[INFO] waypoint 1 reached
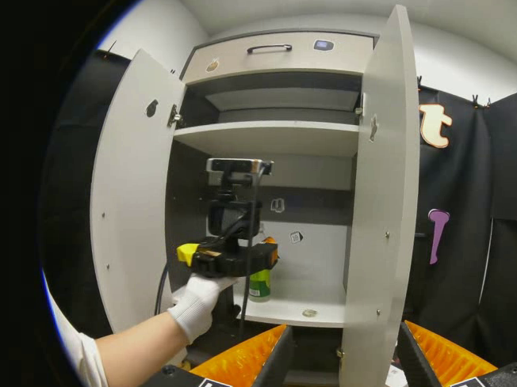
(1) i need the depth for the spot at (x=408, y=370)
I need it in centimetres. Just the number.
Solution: 7.0
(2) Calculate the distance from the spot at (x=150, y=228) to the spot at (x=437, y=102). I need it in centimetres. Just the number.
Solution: 129.4
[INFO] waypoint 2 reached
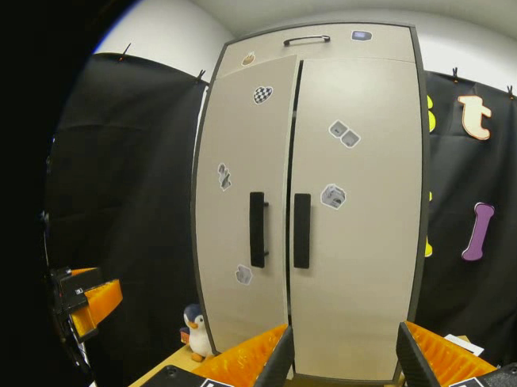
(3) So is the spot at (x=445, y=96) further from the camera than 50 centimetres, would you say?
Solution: yes
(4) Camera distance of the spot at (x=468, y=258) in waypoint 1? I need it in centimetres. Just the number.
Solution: 71.9
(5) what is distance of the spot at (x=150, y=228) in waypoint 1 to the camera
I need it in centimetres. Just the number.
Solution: 53.4
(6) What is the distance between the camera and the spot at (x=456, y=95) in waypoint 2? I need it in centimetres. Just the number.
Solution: 73.4
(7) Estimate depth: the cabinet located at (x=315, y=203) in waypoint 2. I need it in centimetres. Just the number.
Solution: 41.0
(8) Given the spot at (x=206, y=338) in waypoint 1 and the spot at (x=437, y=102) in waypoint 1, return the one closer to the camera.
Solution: spot at (x=206, y=338) in waypoint 1
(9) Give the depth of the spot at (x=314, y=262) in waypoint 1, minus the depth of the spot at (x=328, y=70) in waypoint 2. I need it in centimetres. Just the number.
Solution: 27.1
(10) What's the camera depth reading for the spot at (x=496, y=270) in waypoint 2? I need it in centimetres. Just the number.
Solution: 55.9
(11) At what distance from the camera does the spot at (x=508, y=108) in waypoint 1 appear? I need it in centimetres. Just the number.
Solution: 57.0
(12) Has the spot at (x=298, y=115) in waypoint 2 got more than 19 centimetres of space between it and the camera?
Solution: yes
